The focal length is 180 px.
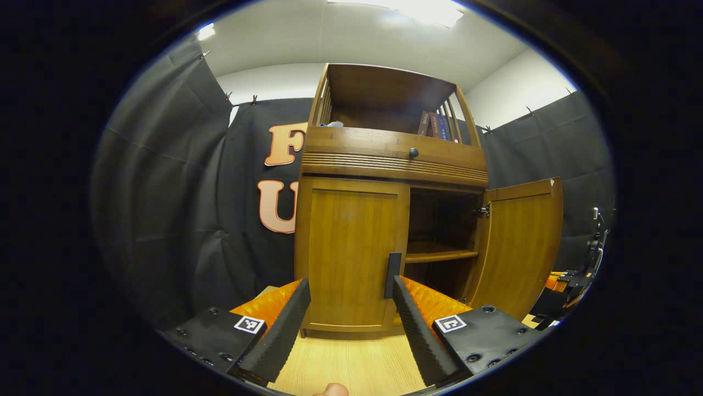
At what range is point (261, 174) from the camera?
903mm

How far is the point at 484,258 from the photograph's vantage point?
1.253 ft

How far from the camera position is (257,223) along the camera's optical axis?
2.963 ft

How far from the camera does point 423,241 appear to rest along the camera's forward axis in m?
0.71

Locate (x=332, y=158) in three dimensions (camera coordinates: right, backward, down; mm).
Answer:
(-44, -413, -117)

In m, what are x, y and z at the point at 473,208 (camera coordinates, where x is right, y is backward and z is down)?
(0.411, -0.484, 0.031)

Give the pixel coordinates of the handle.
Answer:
(391,273)

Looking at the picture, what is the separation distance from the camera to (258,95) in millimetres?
1072

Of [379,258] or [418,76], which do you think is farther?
[418,76]

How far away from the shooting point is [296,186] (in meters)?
0.90

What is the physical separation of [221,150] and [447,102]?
1284 mm

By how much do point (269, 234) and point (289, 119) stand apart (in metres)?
0.81

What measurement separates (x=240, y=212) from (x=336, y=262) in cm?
78.5

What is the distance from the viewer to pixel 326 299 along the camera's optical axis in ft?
1.29

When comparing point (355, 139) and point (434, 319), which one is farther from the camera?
point (355, 139)

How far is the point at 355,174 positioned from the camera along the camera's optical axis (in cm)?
40.8

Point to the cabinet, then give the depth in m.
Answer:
[392,159], 0.418 m

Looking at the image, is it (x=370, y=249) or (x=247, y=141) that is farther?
(x=247, y=141)

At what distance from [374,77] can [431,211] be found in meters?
0.76
